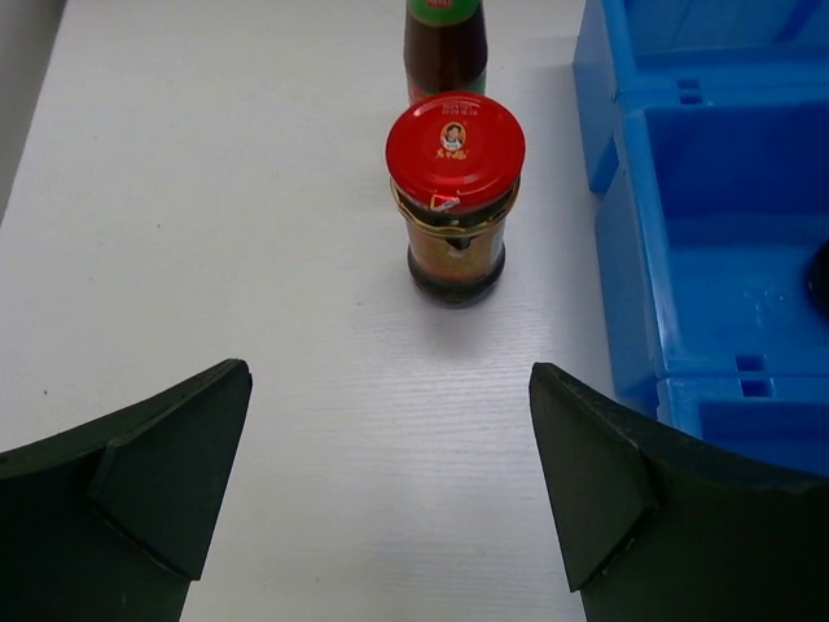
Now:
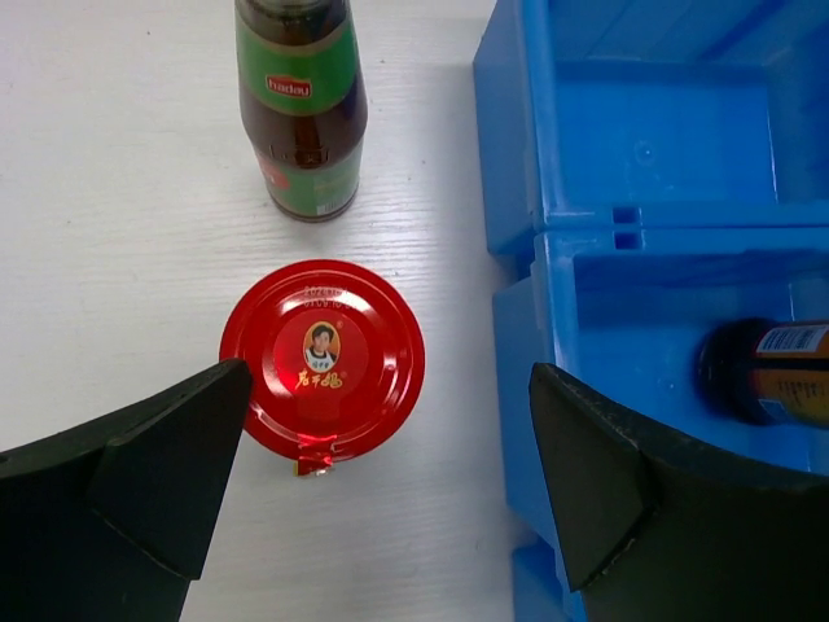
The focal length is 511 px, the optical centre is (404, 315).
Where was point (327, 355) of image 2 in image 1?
[457, 140]
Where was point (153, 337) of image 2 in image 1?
[323, 250]
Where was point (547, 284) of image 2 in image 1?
[624, 128]
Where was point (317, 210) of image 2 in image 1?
hidden
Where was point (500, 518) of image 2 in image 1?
hidden
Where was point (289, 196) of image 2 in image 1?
hidden
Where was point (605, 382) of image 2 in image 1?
[709, 292]
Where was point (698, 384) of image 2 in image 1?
[812, 297]
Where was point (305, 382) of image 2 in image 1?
[442, 155]
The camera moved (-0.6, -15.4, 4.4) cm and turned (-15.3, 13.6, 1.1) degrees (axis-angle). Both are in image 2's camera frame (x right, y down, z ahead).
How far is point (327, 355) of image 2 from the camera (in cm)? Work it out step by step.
Match in image 1: (457, 140)
Lens distortion: small
Corrected for the turn = (457, 140) rotated by (15.3, -13.6, -1.1) degrees = (328, -34)
Disparity in y = -34 - 355 = -389 px
Pixels from centre = -34 - 315 = -349 px
Depth = (focal length * move down - pixels from centre * move ahead) / disparity = (511 * (-15.4) - (-349) * 4.4) / (-389) = (-7869.4 - (-1535.6)) / (-389) = -6333.8 / (-389) = 16.3 cm
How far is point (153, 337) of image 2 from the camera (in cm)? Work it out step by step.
Match in image 1: (323, 250)
Lens distortion: small
Corrected for the turn = (323, 250) rotated by (15.3, -13.6, -1.1) degrees = (176, 95)
Disparity in y = 95 - 337 = -242 px
Pixels from centre = 95 - 315 = -220 px
Depth = (focal length * move down - pixels from centre * move ahead) / disparity = (511 * (-15.4) - (-220) * 4.4) / (-242) = (-7869.4 - (-968)) / (-242) = -6901.4 / (-242) = 28.5 cm
